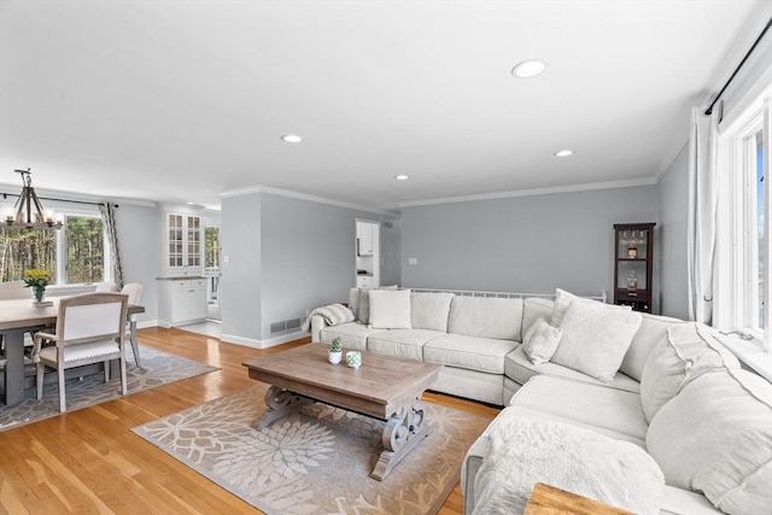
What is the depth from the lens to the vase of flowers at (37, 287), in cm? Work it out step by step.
Opposite edges: (37, 268), (37, 302)
Physical size parallel to the image plane ≈ 36.2 cm
Apparent size = 302 - 268 = 34 px
Focal length ≈ 350 px
Distance from the camera = focal length × physical size / apparent size = 350 × 36.2 / 34 = 372.6 cm
